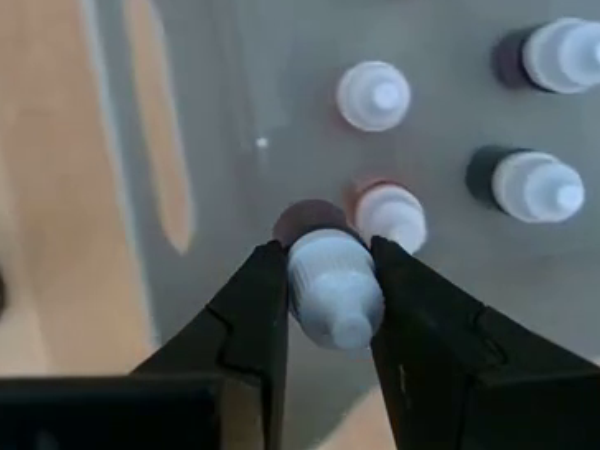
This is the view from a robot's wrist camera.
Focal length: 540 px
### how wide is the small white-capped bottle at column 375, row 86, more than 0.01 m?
yes

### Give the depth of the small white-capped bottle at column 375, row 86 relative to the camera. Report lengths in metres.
about 0.146 m

